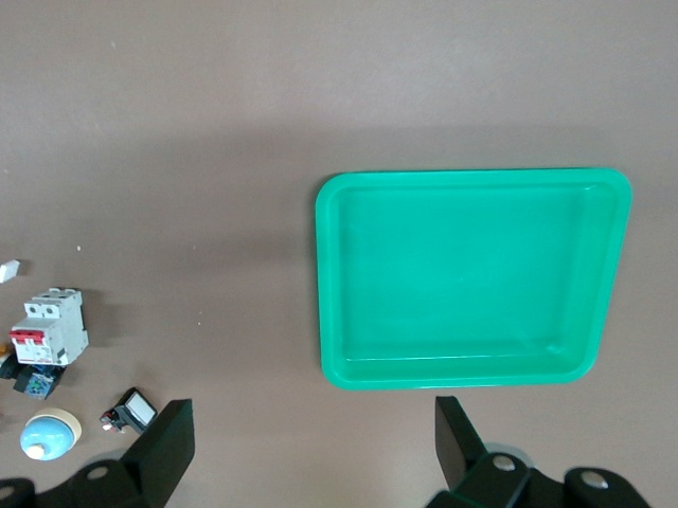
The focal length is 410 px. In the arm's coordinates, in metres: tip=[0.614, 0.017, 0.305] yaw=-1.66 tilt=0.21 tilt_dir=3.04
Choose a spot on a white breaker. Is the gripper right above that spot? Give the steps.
White breaker: pixel (50, 338)
Going straight down, the gripper lands at: (329, 225)
Gap right in the picture: about -0.295 m
Gap up in the picture: about -0.110 m
Picture right, in the arm's axes = (cos(yaw), sin(yaw)) = (cos(-1.66), sin(-1.66)) = (-0.089, -0.996)
Picture up, in the arm's axes = (-sin(yaw), cos(yaw)) = (0.996, -0.089)
Move = gap right * picture right + gap up * picture up = -0.295 * (-0.089, -0.996) + (-0.110) * (0.996, -0.089) = (-0.083, 0.304) m
Target = tip + move = (0.614, 0.017) + (-0.083, 0.304) = (0.531, 0.321) m
Distance to move = sqrt((-0.083)^2 + 0.304^2) = 0.315 m
Lined up (within 0.02 m)? 0.315 >= 0.02, so no
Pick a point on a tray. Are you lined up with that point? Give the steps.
Tray: pixel (462, 277)
Going straight down, the gripper lands at: (329, 225)
Gap right in the picture: about 0.154 m
Gap up in the picture: about -0.071 m
Picture right, in the arm's axes = (cos(yaw), sin(yaw)) = (cos(-1.66), sin(-1.66)) = (-0.089, -0.996)
Picture up, in the arm's axes = (-sin(yaw), cos(yaw)) = (0.996, -0.089)
Move = gap right * picture right + gap up * picture up = 0.154 * (-0.089, -0.996) + (-0.071) * (0.996, -0.089) = (-0.084, -0.147) m
Target = tip + move = (0.614, 0.017) + (-0.084, -0.147) = (0.530, -0.130) m
Distance to move = sqrt((-0.084)^2 + (-0.147)^2) = 0.169 m
Lined up (within 0.02 m)? 0.169 >= 0.02, so no
